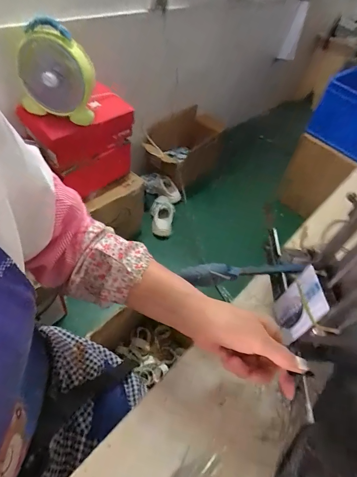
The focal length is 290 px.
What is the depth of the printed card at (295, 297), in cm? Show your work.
Endpoints: (311, 265), (287, 345)
Physical size ≈ 9.2 cm
Size in the image = √((311 - 287)² + (345 - 265)²) = 84 px
Depth = focal length · physical size / size in the image = 290 · 9.2 / 84 = 31.8 cm
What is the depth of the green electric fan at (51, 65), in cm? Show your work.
Endpoints: (55, 19), (55, 115)
Physical size ≈ 28.6 cm
Size in the image = 115 - 19 = 96 px
Depth = focal length · physical size / size in the image = 290 · 28.6 / 96 = 86.4 cm
